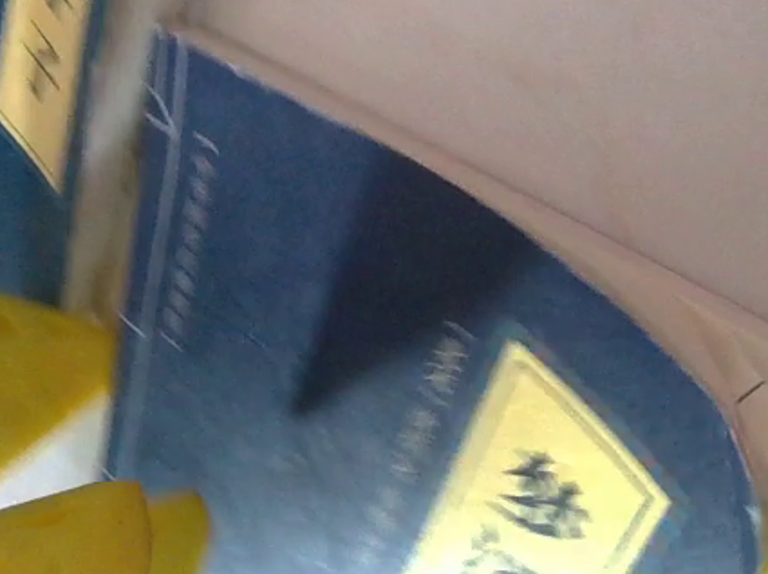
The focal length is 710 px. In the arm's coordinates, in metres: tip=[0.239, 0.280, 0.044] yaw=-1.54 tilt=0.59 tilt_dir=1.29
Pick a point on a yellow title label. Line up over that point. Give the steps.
Yellow title label: at (526, 515)
Spot straight below the gripper: (481, 444)
Gap right in the image ≈ 0.009 m
Gap up in the image ≈ -0.009 m
Image right, in the arm's axes = (cos(yaw), sin(yaw)) = (cos(-1.54), sin(-1.54)) = (0.031, -1.000)
Image up, in the arm's axes = (-sin(yaw), cos(yaw)) = (1.000, 0.031)
Move = gap right × image right + gap up × image up = 0.009 × (0.031, -1.000) + (-0.009) × (1.000, 0.031) = (-0.009, -0.009) m
Target = tip + move = (0.239, 0.280) + (-0.009, -0.009) = (0.230, 0.271) m
Distance to move = √((-0.009)² + (-0.009)²) = 0.013 m
Already lined up (within 0.02 m)? 0.013 < 0.02, so yes
